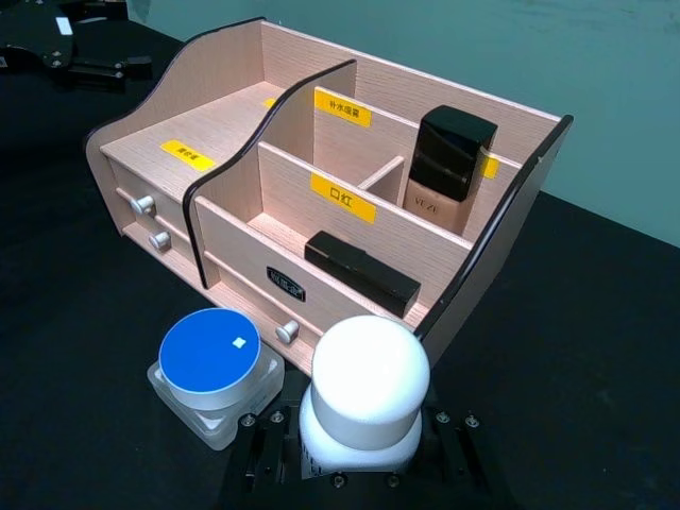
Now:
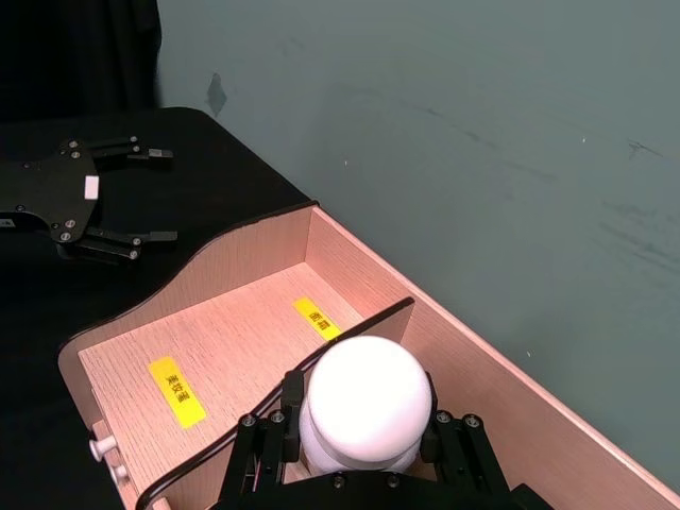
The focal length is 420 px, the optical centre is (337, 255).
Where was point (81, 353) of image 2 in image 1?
[102, 147]
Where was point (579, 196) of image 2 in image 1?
out of view
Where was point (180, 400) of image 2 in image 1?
[192, 158]
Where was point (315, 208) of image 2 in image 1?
[263, 22]
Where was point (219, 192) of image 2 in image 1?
hidden
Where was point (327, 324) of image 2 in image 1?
hidden
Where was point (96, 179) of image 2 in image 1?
[65, 19]
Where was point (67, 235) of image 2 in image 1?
[58, 62]
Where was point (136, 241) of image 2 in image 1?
[117, 65]
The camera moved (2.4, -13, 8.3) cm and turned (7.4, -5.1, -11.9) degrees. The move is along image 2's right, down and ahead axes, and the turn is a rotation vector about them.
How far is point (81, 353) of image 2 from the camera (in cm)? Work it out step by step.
Same point in image 1: (102, 147)
Lens distortion: small
Corrected for the turn = (102, 147) rotated by (-7.4, 5.1, 11.9) degrees = (174, 167)
Disparity in y = 167 - 353 = -186 px
Pixels from centre = 167 - 255 = -88 px
Depth = (focal length * move down - pixels from centre * move ahead) / disparity = (420 * (-13) - (-88) * 8.3) / (-186) = (-5460 - (-730.4)) / (-186) = -4729.6 / (-186) = 25.4 cm
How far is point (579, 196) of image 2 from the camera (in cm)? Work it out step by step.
Same point in image 1: out of view, so can't triangulate
Depth ~ 31.9 cm
